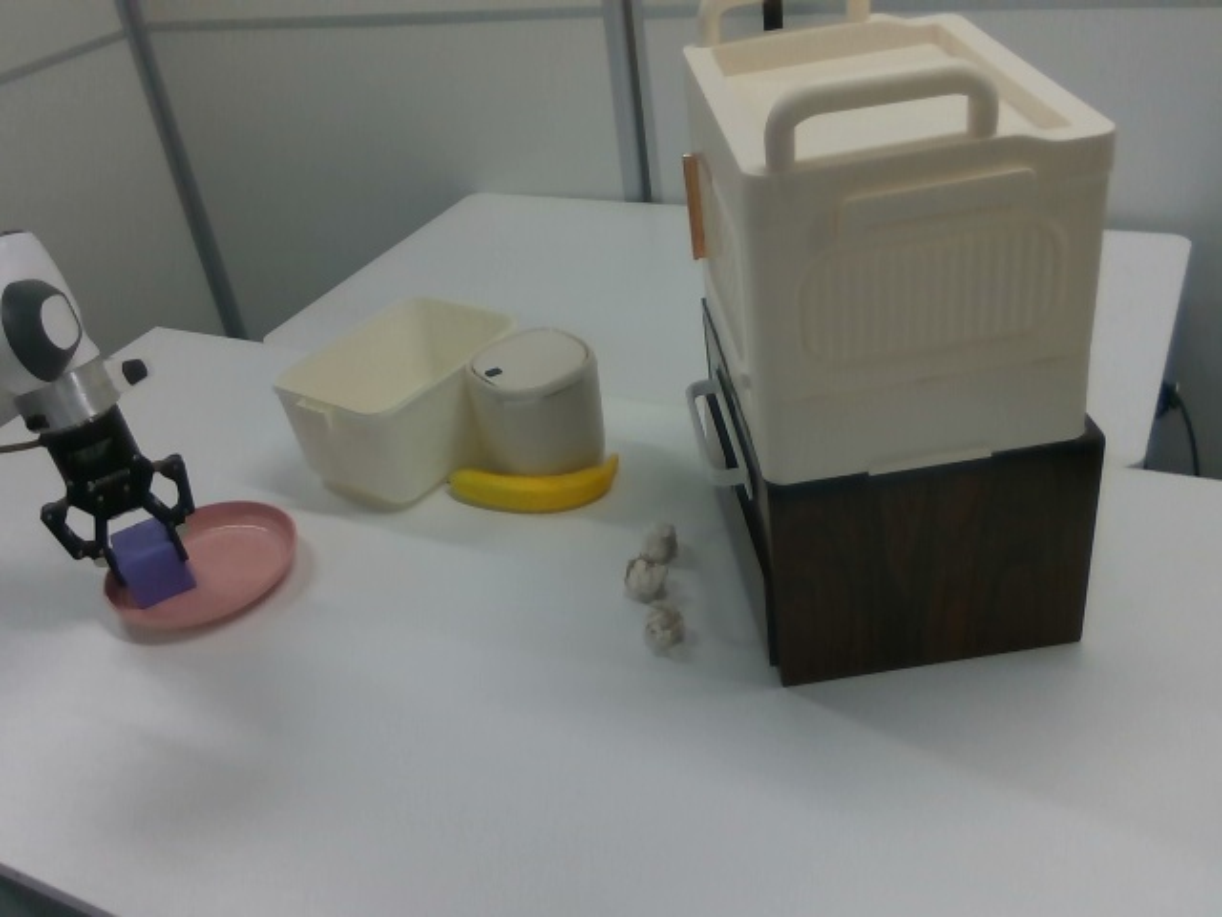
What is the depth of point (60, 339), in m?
1.003
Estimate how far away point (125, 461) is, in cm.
112.6
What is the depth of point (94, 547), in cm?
115.3
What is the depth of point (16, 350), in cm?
96.3
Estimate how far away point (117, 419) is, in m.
1.124
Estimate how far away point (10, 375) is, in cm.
97.4
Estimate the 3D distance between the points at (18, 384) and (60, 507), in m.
0.188
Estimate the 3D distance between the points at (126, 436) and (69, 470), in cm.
6.1
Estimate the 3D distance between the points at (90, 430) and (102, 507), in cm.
8.4
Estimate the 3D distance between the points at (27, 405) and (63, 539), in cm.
14.2
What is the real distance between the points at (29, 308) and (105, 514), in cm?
24.6
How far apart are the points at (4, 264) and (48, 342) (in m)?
0.090
